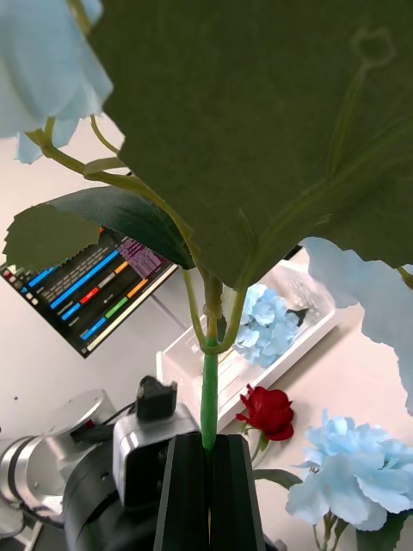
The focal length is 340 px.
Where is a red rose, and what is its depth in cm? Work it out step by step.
Location: (273, 414)
Endpoints: (263, 432), (270, 391)
Span in pixels = sqrt((270 - 263)^2 + (432 - 391)^2) = 42 px
True span: about 6.1 cm
Distance = focal length * true span / span in pixels = 340 * 6.1 / 42 = 49.4 cm
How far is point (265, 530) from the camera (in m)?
0.412
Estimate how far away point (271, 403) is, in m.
0.510
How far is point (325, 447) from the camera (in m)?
0.285
